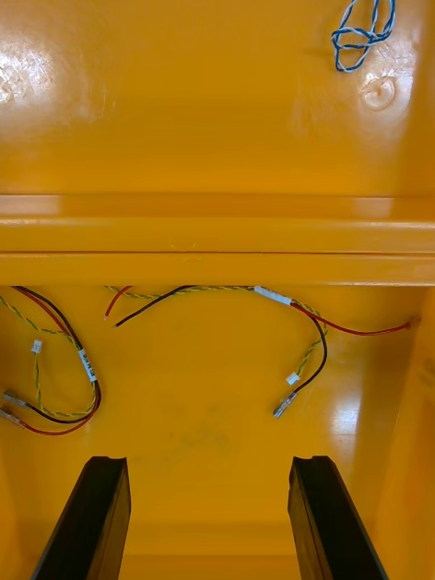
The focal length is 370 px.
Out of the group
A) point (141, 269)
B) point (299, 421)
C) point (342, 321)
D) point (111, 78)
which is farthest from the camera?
point (299, 421)

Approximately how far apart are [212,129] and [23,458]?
0.893ft

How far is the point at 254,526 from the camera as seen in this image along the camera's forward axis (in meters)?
0.303

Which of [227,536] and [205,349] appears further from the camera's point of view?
[227,536]

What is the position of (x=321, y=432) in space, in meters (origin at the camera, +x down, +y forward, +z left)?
(0.107, 0.274, -0.078)

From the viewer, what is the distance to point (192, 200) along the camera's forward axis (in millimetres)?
198

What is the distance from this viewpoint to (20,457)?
0.273 metres

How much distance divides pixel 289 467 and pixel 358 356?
0.347 ft

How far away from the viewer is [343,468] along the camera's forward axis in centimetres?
28.7

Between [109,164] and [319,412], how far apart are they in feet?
0.725

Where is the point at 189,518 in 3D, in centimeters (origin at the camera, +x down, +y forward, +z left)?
(19.0, 29.8, 2.3)

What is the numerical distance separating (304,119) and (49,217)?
0.145m

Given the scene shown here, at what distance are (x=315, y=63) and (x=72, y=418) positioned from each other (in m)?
0.276

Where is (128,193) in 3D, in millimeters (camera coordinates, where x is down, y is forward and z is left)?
(-57, 212, 52)

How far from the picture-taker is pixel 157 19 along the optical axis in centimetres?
18.4

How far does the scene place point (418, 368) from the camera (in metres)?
0.248

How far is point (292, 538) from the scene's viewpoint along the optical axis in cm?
30.9

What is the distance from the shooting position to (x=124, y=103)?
0.645 ft

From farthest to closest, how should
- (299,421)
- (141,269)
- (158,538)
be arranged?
(158,538) > (299,421) > (141,269)

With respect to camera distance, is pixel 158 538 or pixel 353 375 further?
pixel 158 538

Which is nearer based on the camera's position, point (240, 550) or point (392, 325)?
point (392, 325)

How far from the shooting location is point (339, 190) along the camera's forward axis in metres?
0.216

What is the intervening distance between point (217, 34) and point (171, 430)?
0.828 feet
